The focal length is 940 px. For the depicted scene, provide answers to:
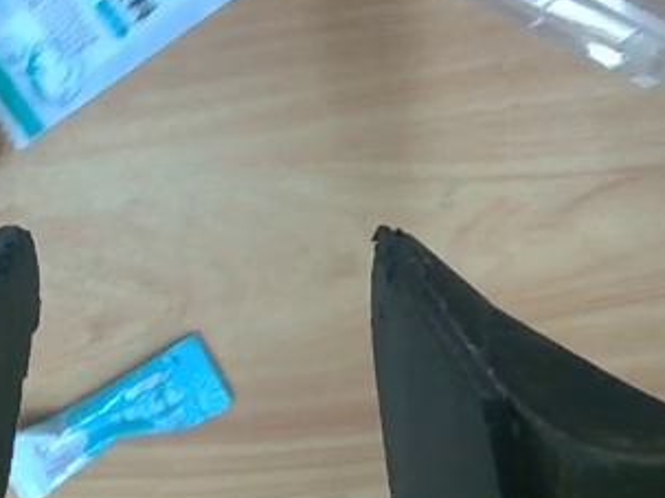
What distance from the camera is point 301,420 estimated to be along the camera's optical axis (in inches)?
11.09

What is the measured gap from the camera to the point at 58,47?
0.24 metres

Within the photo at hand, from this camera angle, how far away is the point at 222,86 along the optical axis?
0.25 metres

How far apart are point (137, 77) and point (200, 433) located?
0.355 feet

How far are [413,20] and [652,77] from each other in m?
0.06

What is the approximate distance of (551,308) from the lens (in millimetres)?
263

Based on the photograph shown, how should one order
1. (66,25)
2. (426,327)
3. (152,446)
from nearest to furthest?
(426,327) < (66,25) < (152,446)

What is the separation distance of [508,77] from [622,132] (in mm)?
32

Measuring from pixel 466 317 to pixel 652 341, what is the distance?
173mm

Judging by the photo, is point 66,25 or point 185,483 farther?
point 185,483

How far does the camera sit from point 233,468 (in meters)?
0.29

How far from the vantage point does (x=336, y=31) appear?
0.24 meters

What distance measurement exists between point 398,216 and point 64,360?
0.359 feet

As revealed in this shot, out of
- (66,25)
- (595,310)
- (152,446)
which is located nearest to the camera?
(66,25)

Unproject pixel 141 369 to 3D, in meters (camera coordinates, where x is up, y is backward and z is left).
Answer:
(-0.035, -0.275, 0.056)

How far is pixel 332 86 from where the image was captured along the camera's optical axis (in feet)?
0.81

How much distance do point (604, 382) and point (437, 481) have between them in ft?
0.06

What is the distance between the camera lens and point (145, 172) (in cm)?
25.8

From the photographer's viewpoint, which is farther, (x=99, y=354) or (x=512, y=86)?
(x=99, y=354)

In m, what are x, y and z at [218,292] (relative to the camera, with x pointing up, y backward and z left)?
(-0.012, -0.269, 0.033)

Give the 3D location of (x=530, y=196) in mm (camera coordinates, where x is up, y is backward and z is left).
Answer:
(14, -253, -51)

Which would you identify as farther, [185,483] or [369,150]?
[185,483]

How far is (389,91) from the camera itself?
0.24 metres
